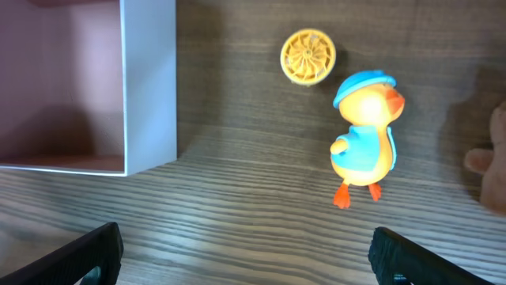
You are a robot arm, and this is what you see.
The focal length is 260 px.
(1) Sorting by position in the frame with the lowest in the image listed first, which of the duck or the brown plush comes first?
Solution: the brown plush
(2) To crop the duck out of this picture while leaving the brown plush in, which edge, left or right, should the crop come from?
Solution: left
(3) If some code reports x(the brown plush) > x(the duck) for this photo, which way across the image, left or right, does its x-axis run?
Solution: right
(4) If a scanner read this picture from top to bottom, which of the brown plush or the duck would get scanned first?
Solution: the duck
